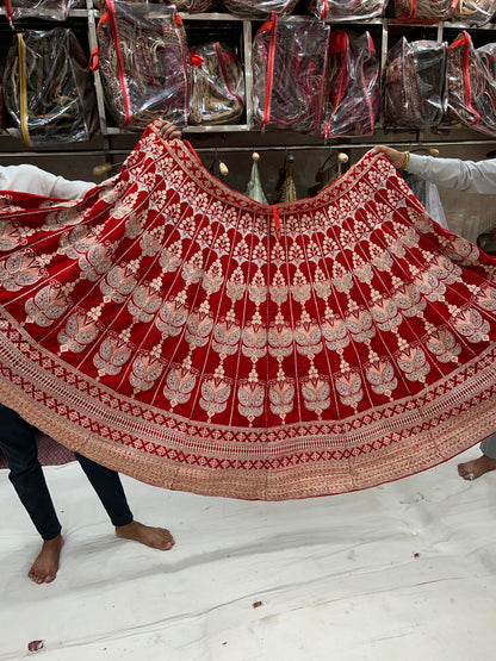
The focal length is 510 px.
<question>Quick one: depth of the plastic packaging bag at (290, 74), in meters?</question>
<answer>about 2.216 m</answer>
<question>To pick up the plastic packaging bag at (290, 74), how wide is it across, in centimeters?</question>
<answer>about 31.5 cm</answer>
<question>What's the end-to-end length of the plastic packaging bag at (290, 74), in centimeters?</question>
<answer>about 46.0 cm</answer>
